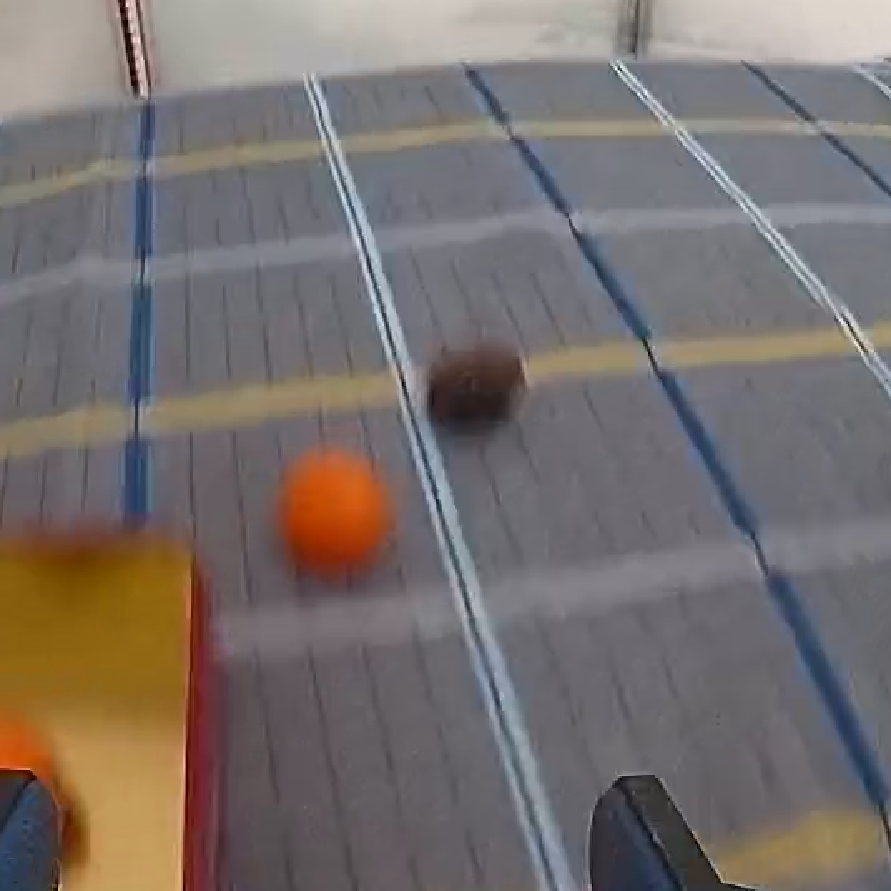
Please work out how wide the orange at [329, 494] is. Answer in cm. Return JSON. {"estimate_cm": 3.5}
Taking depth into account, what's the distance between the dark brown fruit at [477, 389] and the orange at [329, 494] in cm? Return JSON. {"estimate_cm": 7.9}
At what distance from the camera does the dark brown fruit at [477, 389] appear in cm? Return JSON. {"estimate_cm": 35.8}
